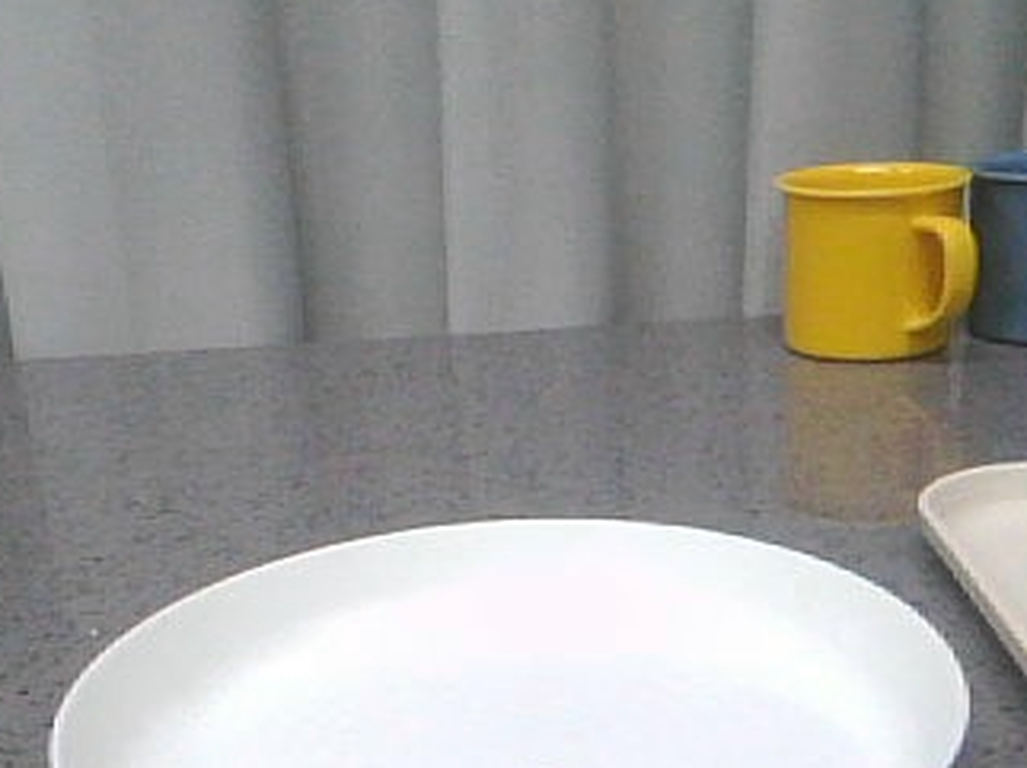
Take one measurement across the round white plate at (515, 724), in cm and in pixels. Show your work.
True size: about 17.6 cm
Edges: (48, 764), (966, 727)
Apparent size = sqrt((966 - 48)^2 + (764 - 727)^2) = 919 px
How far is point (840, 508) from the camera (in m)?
0.470
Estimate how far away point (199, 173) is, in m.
0.680
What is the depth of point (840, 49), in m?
0.675
